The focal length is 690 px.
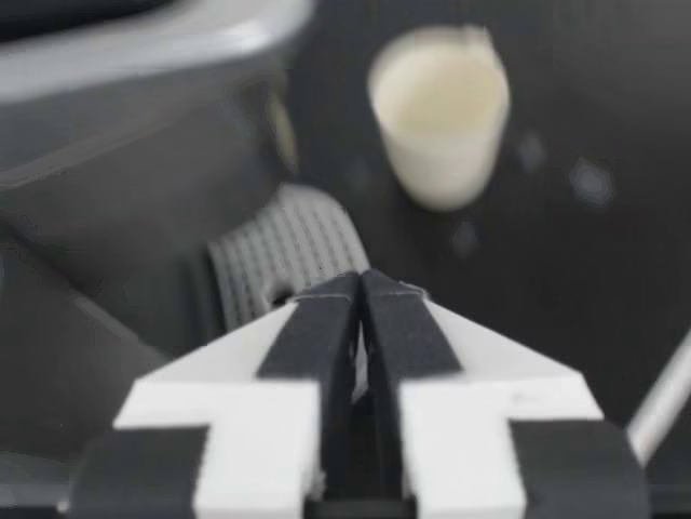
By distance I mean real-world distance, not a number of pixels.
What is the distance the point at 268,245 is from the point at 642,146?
0.25m

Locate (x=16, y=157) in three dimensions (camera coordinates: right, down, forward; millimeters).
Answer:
(-77, -21, 152)

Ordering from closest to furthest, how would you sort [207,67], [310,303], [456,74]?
[310,303], [207,67], [456,74]

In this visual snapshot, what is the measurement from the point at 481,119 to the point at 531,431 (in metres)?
0.37

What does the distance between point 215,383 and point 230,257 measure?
0.38 metres

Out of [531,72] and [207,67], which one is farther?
[531,72]

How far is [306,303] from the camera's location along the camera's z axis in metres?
0.10

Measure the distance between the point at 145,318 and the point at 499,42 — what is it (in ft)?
0.99

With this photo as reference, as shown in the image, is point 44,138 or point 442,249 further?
point 442,249

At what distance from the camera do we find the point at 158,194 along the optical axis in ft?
0.61

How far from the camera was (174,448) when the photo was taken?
2.28 inches

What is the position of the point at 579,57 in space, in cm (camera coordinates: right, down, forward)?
(14.5, -13.4, 46.9)

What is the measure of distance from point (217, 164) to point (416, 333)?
0.12 m

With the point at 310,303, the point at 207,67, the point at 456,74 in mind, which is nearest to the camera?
the point at 310,303

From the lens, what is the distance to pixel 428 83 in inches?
16.07

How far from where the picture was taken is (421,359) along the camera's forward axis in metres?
0.07

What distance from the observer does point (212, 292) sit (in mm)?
435

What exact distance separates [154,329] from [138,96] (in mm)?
304

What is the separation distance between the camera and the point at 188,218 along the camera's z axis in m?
0.20

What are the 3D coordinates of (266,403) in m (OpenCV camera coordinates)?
(-0.009, 0.014, 0.063)

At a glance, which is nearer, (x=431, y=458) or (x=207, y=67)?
(x=431, y=458)

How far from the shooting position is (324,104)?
48.4cm

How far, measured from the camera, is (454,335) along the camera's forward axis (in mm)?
83
